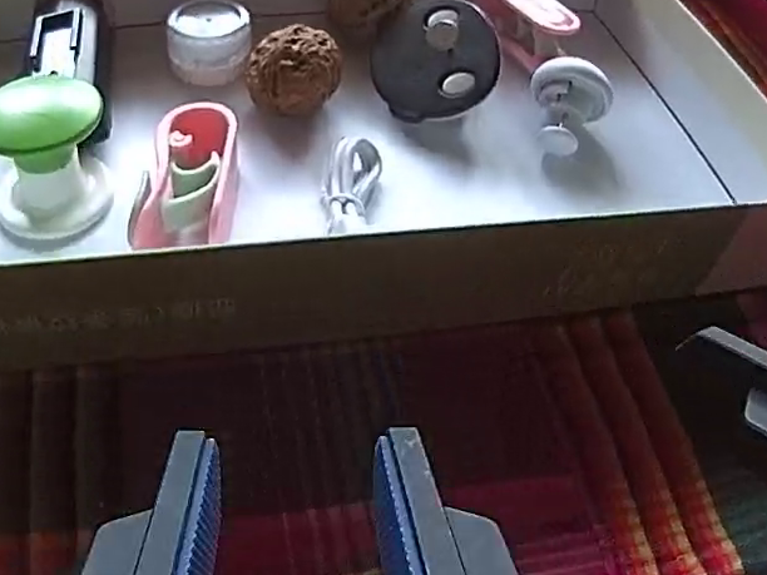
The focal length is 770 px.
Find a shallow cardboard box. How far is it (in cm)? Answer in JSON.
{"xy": [296, 290], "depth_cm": 16.1}
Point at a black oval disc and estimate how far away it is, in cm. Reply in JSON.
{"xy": [436, 60], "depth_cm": 22.6}
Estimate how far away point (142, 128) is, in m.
0.225
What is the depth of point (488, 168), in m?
0.219
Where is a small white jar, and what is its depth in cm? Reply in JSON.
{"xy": [208, 39], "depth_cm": 23.0}
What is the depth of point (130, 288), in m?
0.154
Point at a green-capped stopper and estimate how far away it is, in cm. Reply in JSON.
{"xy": [39, 127], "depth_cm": 17.7}
